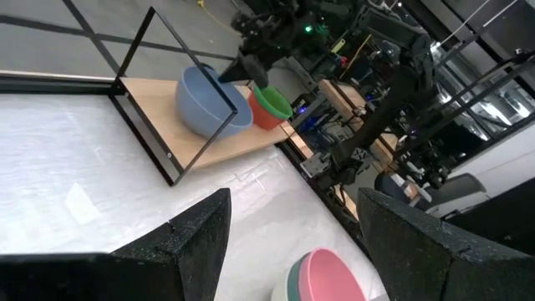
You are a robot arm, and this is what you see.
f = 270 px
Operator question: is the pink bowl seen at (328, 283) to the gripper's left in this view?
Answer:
no
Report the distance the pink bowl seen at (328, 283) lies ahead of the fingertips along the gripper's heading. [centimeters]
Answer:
23.9 centimeters
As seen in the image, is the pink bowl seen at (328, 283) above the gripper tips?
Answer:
no
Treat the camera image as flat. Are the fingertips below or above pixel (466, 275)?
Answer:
above
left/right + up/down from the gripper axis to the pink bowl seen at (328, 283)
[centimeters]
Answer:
right 8.2 centimeters, then down 28.8 centimeters
